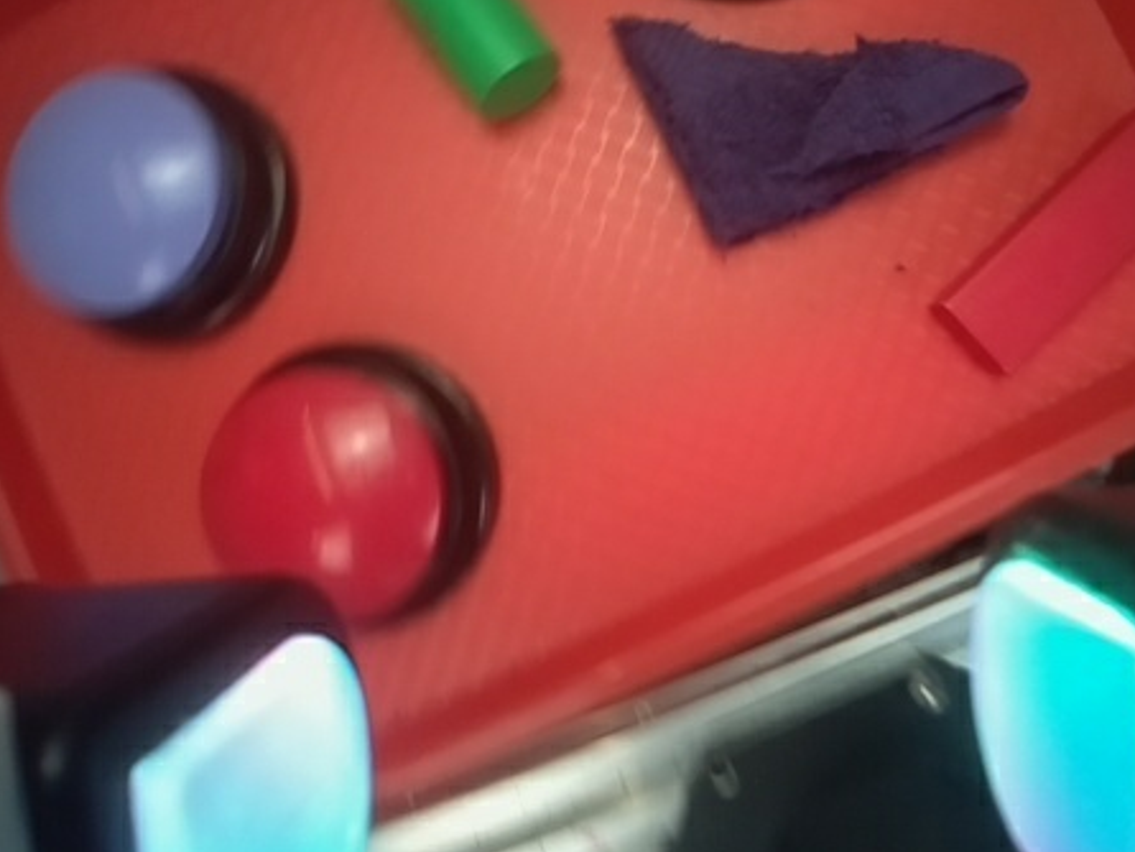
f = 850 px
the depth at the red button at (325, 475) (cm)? The depth is 22.7 centimeters.
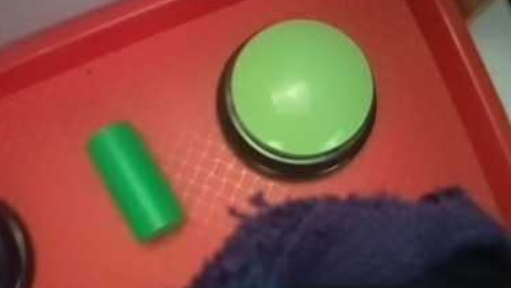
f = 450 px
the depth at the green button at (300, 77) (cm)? The depth is 23.3 centimeters.
